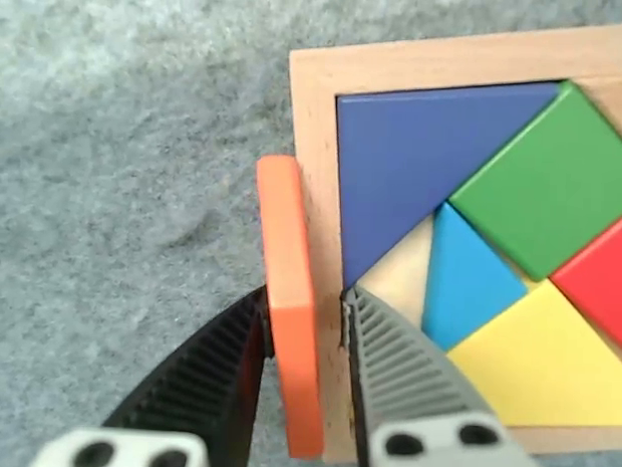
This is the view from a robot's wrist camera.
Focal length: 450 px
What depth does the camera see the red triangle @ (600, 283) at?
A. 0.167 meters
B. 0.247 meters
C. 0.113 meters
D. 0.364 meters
C
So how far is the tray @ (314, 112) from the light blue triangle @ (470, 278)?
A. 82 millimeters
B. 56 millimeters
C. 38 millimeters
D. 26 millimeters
B
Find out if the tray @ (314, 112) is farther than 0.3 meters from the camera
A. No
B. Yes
A
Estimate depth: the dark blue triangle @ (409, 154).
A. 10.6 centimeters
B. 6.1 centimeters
A
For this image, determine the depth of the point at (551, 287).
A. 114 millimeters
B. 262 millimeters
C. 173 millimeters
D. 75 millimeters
A
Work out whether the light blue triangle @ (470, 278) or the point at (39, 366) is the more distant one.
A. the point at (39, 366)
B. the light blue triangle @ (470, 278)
A
